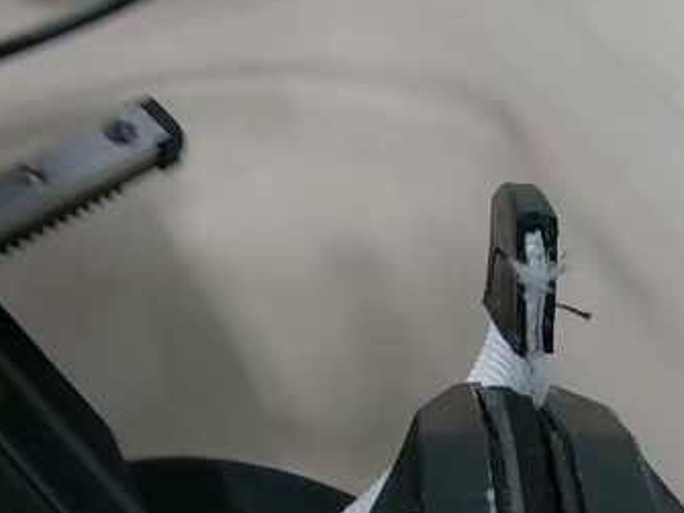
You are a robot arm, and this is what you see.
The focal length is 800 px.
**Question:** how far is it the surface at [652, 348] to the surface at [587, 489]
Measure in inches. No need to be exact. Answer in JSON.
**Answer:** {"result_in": 5}

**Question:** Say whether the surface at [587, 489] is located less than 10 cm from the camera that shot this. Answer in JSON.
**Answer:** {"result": true}

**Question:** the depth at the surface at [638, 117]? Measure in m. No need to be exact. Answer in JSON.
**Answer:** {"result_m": 0.25}

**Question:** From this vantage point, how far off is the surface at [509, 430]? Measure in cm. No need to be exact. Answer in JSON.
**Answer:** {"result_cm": 7}

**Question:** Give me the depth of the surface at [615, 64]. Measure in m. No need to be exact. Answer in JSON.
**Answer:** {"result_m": 0.26}

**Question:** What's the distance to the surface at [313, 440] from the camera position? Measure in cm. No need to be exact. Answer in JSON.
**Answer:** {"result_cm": 18}

